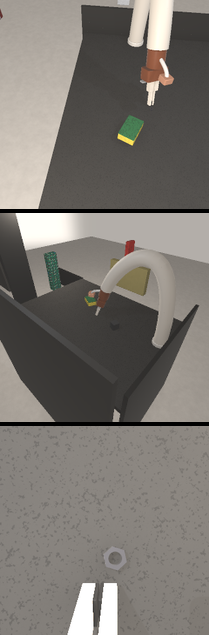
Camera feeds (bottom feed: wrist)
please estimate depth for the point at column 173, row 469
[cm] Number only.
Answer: 16.2
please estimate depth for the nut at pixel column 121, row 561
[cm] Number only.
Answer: 15.0
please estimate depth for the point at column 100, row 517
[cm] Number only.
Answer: 15.8
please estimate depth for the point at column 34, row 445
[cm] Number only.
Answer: 15.9
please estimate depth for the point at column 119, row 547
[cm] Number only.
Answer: 15.7
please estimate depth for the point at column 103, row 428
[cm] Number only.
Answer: 16.1
